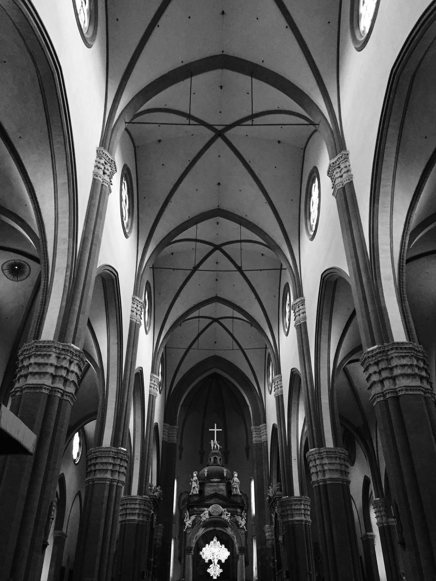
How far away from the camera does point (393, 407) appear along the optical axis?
1016cm

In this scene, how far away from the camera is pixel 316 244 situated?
59.1ft

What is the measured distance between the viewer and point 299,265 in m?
20.3

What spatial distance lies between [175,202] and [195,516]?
16.7 meters

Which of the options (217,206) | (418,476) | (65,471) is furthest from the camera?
(65,471)

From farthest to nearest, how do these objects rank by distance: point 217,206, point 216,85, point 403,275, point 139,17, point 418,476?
point 217,206, point 216,85, point 139,17, point 403,275, point 418,476

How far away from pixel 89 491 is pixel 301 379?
27.6ft

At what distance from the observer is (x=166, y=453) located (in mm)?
29578

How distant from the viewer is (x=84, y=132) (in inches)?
506

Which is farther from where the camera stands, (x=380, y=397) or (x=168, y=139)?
(x=168, y=139)

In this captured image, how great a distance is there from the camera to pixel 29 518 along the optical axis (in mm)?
8703

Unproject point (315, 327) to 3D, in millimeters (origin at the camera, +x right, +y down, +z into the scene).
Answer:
(3168, 1189, 17734)

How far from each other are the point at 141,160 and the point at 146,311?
662 cm

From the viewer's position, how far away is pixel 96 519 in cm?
1430

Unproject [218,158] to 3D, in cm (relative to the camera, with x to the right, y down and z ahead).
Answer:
(1, -499, 2056)

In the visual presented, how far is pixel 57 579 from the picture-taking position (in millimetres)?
25031

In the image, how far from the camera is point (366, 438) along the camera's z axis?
25766 mm

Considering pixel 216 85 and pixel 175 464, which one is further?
pixel 175 464

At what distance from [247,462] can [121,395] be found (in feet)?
70.0

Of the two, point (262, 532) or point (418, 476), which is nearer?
point (418, 476)

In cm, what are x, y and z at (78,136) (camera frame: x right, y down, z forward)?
(-318, -351, 1243)

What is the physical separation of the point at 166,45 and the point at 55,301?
873 cm

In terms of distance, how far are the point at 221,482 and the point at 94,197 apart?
21585 millimetres
